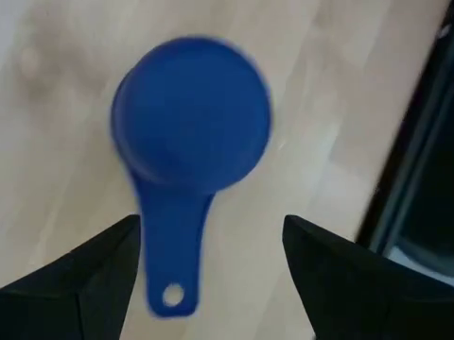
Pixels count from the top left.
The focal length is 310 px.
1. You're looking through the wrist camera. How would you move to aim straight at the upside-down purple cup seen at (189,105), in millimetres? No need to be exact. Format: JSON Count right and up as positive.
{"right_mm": -7, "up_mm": 39}
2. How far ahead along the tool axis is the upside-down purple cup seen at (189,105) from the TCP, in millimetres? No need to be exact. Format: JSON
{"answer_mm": 29}
